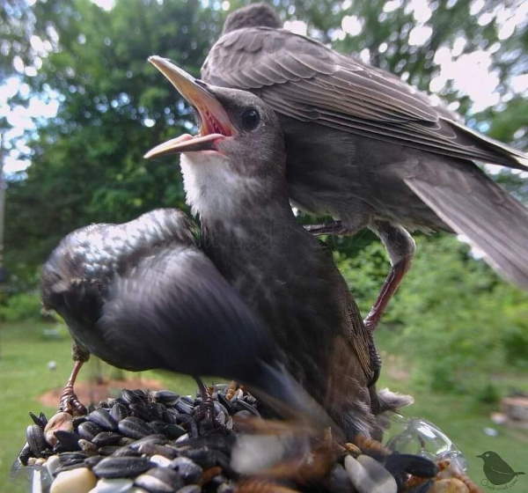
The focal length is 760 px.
- Which object, the point at <265, 41> or the bird with open beak seen at <275, 249>, has more distance to the camera?
- the point at <265, 41>
- Say the depth of the point at <285, 75>. Report lengths in meters.
- 0.342 meters
- I'd like the distance from the camera to the point at <281, 298>. Report lengths in meters.
- 0.272 meters
- What's the camera's distance to the point at <297, 359> (meters)?
- 0.275 meters
